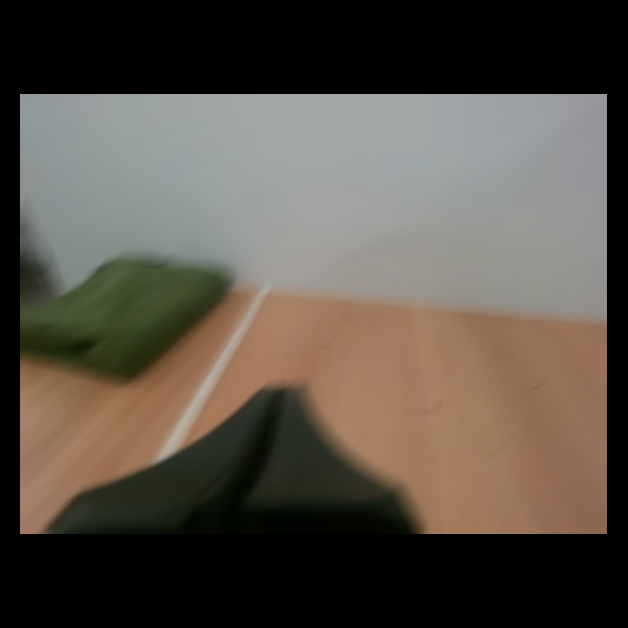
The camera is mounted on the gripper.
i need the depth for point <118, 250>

50.8 centimetres.

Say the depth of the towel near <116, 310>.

36.9 centimetres.

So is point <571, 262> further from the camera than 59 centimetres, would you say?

Nope.

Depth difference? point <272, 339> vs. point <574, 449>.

12.2 centimetres.

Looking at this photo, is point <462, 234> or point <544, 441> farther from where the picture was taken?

Point <462, 234>.

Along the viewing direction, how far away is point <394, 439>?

28.7 centimetres.

